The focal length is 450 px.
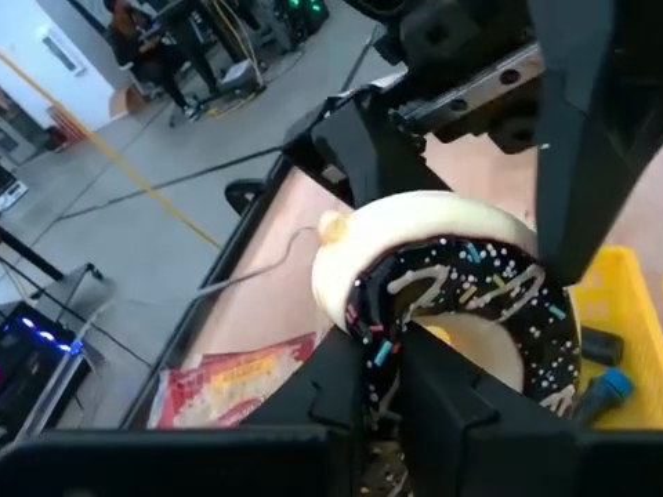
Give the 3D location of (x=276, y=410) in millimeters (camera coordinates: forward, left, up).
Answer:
(63, 8, -23)

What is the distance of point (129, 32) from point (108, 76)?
101.6 centimetres

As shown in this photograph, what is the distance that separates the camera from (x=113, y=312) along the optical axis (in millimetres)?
2683

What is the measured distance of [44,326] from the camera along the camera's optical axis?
7.446 feet

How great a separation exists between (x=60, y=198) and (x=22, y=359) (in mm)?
3507

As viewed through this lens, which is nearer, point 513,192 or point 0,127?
point 513,192

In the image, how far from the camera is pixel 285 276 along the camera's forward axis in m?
0.486

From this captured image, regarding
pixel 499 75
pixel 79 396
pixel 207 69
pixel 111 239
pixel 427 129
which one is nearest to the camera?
pixel 499 75

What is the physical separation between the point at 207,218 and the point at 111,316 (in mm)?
839

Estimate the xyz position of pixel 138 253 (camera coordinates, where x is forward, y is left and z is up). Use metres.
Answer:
(3.105, 1.343, -0.035)

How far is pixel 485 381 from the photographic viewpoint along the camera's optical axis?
71 mm

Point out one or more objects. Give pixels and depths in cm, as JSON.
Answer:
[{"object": "doughnut", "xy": [452, 296], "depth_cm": 10.1}]

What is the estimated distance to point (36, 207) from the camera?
505.3cm

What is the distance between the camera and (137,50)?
16.200ft

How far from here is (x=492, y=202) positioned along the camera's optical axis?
1.327 ft

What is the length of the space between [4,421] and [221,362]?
2.339 metres

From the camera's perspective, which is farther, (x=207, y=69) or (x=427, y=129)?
(x=207, y=69)

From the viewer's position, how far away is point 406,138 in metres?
0.167
